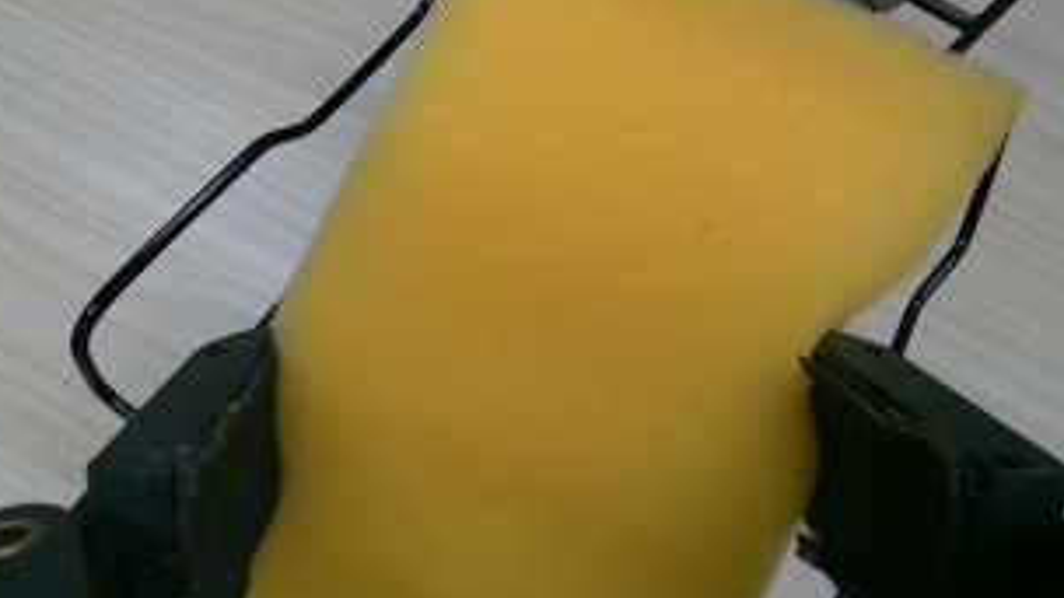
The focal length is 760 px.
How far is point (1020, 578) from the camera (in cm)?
6.7
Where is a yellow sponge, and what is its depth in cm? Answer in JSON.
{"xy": [673, 155], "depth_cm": 8.8}
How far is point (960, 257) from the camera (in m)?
0.242
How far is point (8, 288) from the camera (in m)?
0.201
